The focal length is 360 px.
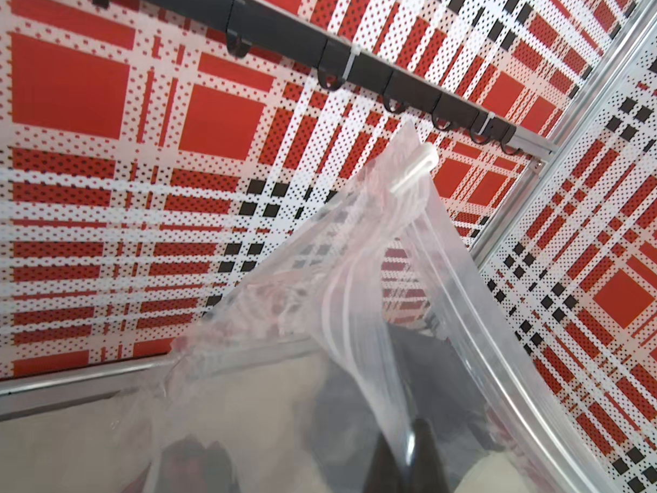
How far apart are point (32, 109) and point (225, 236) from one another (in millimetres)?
218

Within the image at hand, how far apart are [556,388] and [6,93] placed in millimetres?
821

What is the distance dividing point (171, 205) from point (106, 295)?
5.74 inches

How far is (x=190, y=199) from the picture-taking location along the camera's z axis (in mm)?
450

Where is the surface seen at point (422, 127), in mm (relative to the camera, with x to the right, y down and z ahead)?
(134, -157, 488)

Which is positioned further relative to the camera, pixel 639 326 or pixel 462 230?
pixel 462 230

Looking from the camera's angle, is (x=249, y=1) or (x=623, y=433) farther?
(x=623, y=433)

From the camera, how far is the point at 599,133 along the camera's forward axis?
56.4 cm

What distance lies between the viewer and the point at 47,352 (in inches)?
20.76

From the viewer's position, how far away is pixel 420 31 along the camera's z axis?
1.277 feet

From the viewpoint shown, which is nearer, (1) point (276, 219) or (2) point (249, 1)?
(2) point (249, 1)

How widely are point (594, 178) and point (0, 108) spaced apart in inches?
30.07

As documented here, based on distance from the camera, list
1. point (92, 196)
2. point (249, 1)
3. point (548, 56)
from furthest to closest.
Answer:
point (548, 56) > point (92, 196) > point (249, 1)

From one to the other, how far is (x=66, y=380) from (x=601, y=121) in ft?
2.873

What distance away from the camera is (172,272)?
1.701 ft

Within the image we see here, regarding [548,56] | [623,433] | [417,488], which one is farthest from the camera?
[623,433]

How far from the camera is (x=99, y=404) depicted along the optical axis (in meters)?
0.503

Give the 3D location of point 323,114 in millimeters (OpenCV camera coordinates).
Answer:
(-1, -144, 425)

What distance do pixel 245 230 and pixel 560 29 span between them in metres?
0.518

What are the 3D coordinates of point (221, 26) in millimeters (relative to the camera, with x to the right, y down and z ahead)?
(-79, -159, 297)

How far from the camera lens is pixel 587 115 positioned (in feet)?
1.869

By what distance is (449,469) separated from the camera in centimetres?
16.3

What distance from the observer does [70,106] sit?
344mm
